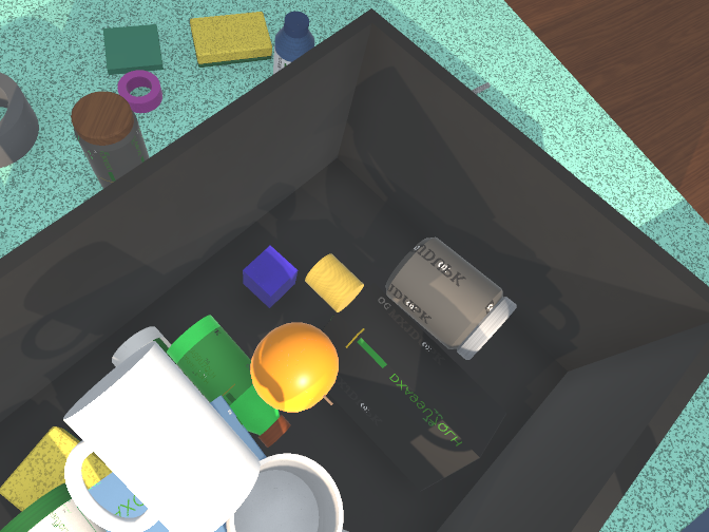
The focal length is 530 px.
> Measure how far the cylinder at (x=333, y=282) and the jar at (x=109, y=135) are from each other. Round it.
approx. 27 centimeters
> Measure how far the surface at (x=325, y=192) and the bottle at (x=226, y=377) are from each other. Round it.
approx. 28 centimeters
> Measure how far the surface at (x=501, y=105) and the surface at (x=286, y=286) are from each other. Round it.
approx. 42 centimeters
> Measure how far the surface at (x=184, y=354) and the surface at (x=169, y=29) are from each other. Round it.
approx. 49 centimeters
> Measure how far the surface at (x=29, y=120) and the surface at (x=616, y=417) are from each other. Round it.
approx. 68 centimeters
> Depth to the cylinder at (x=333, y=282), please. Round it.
approx. 46 centimeters
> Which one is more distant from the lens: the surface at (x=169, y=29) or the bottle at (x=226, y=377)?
the surface at (x=169, y=29)
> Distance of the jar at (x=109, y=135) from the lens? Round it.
approx. 51 centimeters
